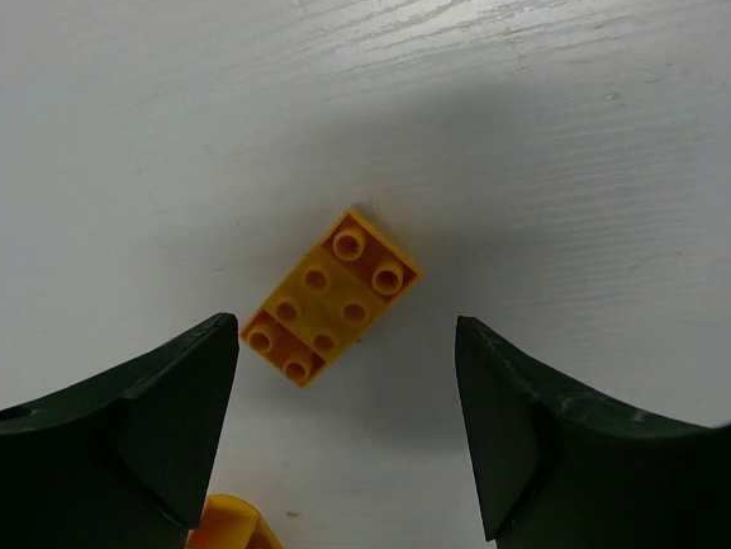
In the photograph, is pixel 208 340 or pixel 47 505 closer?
pixel 47 505

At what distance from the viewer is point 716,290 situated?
0.159 m

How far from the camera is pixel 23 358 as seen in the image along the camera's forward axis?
0.731ft

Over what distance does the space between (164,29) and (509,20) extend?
0.351ft

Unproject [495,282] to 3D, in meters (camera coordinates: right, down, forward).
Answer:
(0.045, 0.003, 0.171)

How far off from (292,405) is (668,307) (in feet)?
0.472

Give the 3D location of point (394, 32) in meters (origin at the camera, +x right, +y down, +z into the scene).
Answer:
(0.009, -0.072, 0.146)

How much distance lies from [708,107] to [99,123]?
0.194 m

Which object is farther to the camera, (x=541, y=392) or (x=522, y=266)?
(x=522, y=266)

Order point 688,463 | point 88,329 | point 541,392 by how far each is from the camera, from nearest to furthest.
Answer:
point 688,463 < point 541,392 < point 88,329

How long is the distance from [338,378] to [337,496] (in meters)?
0.063

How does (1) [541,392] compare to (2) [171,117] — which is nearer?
(1) [541,392]

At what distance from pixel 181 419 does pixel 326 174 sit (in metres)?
0.092

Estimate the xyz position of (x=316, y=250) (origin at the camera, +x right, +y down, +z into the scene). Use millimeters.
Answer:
(-15, -8, 156)

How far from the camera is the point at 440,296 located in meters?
0.176

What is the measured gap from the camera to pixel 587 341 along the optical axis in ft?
0.568

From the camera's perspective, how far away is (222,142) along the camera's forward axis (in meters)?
0.168

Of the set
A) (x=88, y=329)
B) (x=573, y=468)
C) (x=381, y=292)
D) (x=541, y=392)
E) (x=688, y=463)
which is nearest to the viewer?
(x=688, y=463)

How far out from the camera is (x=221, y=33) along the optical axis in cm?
15.4

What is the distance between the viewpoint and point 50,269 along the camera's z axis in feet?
0.659

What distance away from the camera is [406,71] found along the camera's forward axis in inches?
5.90

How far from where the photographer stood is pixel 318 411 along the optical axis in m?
0.205

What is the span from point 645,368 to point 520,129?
3.73 inches
